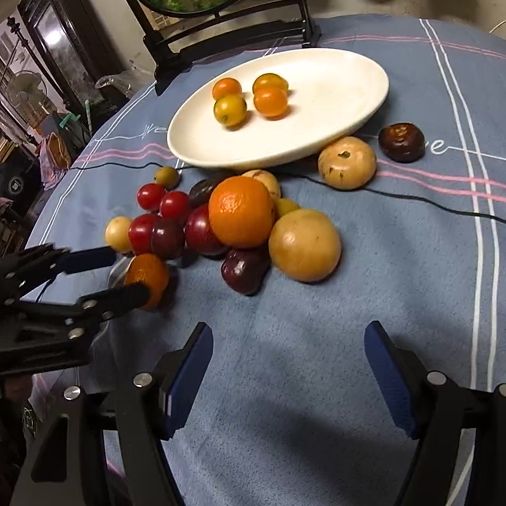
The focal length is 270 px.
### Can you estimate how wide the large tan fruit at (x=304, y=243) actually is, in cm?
4.5

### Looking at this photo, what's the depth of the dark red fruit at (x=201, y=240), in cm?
18.4

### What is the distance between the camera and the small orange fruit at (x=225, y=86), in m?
0.280

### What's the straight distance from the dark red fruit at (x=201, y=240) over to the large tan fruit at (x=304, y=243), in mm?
78

